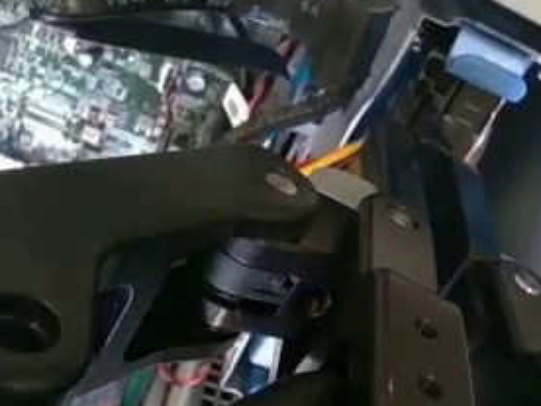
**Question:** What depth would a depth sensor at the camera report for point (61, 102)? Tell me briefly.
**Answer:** Maybe 32.1 cm.

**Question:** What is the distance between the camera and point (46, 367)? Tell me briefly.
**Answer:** 7.0 cm, roughly.

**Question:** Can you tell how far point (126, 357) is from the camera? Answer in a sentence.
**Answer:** It's about 10.3 cm away.

